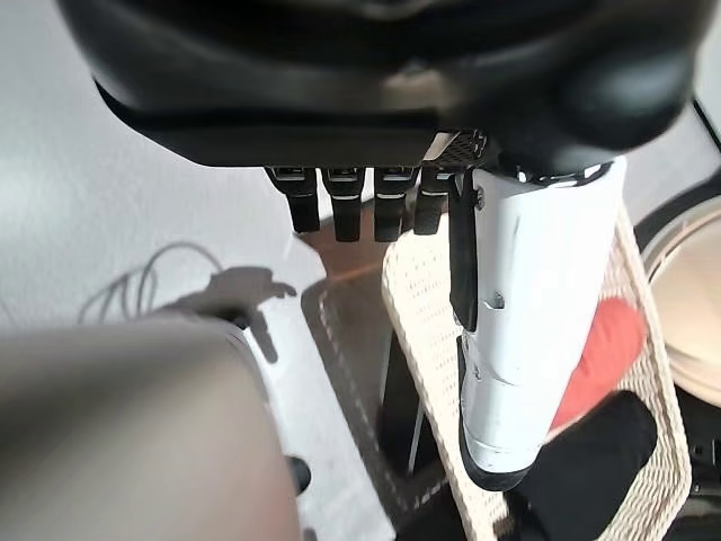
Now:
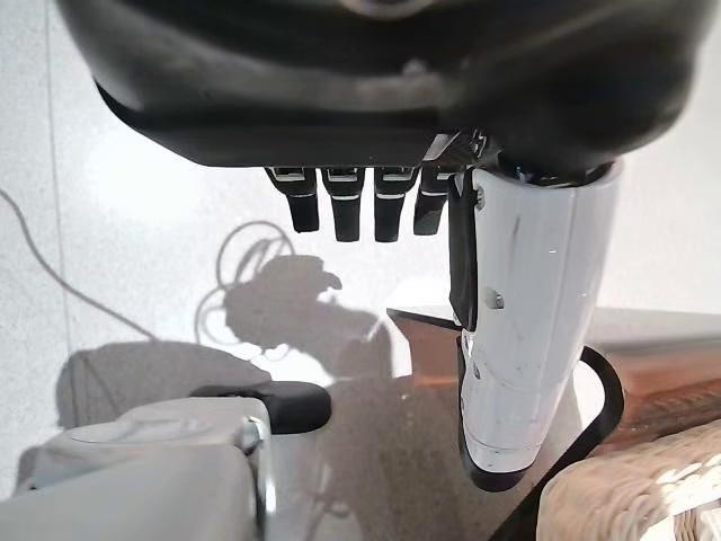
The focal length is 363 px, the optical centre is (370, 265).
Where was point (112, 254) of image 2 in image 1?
[28, 232]
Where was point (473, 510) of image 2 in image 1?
[400, 349]
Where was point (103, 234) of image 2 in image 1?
[11, 217]
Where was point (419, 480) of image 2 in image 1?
[356, 340]
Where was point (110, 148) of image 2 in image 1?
out of view
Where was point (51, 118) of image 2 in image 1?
out of view
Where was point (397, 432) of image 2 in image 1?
[330, 312]
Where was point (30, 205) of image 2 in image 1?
out of view
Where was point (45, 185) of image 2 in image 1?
out of view
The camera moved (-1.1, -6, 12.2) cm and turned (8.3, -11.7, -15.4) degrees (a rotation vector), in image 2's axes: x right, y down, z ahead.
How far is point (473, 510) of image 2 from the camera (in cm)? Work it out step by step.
In image 1: (400, 349)
Lens distortion: small
Without the rotation = (400, 349) rotated by (-8.3, 11.7, 15.4) degrees = (446, 426)
Disparity in y = 426 - 510 = -84 px
Pixels from centre = 426 - 265 = 161 px
Depth = (focal length · move down - pixels from centre · move ahead) / disparity = (363 · (-6) - 161 · 12.2) / (-84) = (-2178 - 1964.2) / (-84) = -4142.2 / (-84) = 49.3 cm
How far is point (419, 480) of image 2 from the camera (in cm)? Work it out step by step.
In image 1: (356, 340)
Lens distortion: small
Without the rotation = (356, 340) rotated by (-8.3, 11.7, 15.4) degrees = (403, 401)
Disparity in y = 401 - 480 = -79 px
Pixels from centre = 401 - 265 = 136 px
Depth = (focal length · move down - pixels from centre · move ahead) / disparity = (363 · (-6) - 136 · 12.2) / (-79) = (-2178 - 1659.2) / (-79) = -3837.2 / (-79) = 48.6 cm
